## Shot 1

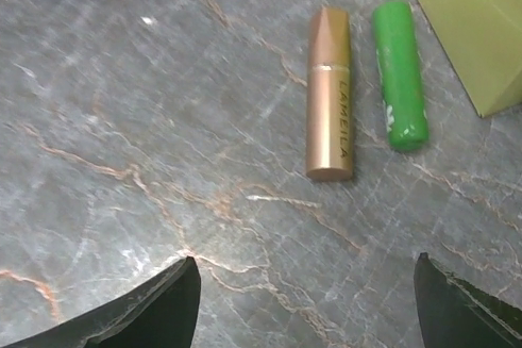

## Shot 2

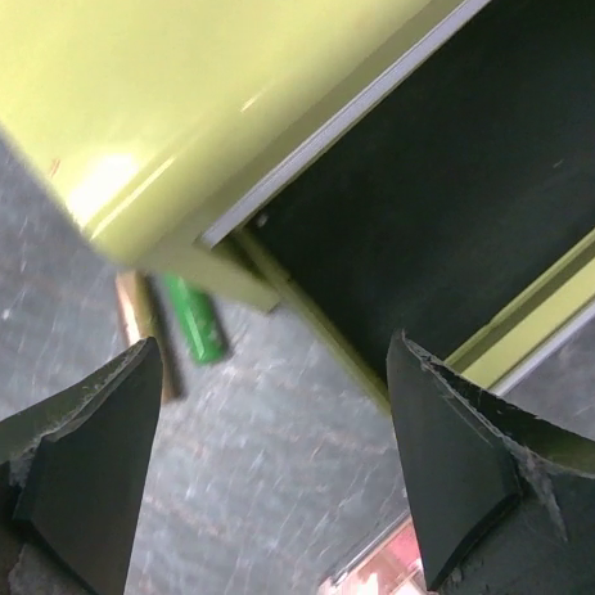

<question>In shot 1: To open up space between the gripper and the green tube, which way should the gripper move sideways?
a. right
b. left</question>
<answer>b. left</answer>
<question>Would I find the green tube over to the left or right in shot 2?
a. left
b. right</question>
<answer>a. left</answer>
